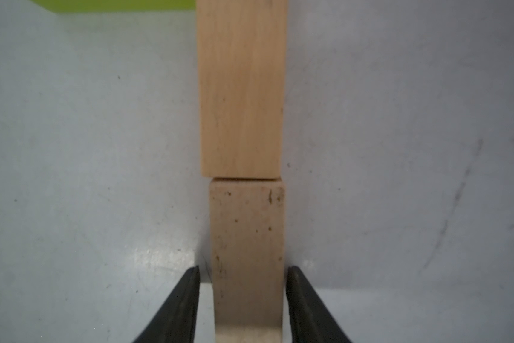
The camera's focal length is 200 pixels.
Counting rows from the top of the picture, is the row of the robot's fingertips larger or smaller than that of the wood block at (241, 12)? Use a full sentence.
The row number is larger for the robot's fingertips.

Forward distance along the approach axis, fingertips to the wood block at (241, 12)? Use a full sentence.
Moving straight along its axis, the tool tip reaches the level of the wood block at (241, 12) after 0.014 meters.

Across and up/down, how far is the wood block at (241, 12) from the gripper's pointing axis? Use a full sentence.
Aligning the claw with the wood block at (241, 12) in the gripper's own frame takes 0.001 meters left and 0.099 meters up.

